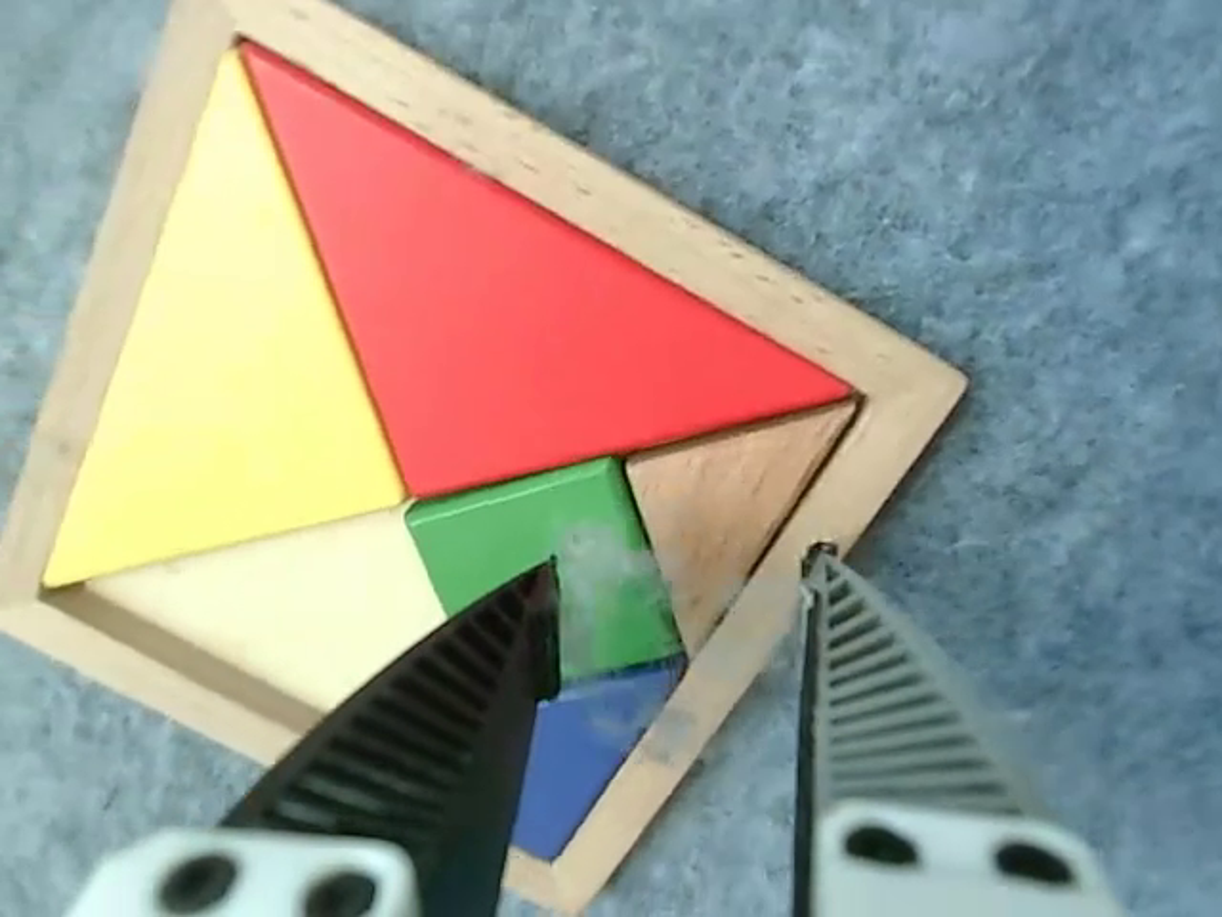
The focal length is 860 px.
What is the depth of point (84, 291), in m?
0.13
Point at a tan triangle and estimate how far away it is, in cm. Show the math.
Pixel: (715, 495)
Opposite edges: (654, 449), (776, 530)
Apparent span = √((776 - 654)² + (530 - 449)²) = 146 px
Physical span ≈ 2.3 cm
Depth = focal length · physical span / apparent span = 860 · 2.3 / 146 = 13.5 cm
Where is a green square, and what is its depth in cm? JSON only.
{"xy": [569, 514], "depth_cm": 13.3}
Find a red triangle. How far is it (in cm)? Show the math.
Pixel: (520, 348)
Opposite edges: (401, 471), (549, 213)
Apparent span = √((549 - 401)² + (471 - 213)²) = 297 px
Physical span ≈ 4.6 cm
Depth = focal length · physical span / apparent span = 860 · 4.6 / 297 = 13.3 cm
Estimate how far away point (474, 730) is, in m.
0.10
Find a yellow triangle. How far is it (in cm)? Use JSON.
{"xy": [239, 434], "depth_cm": 13.6}
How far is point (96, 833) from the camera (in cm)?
18.0
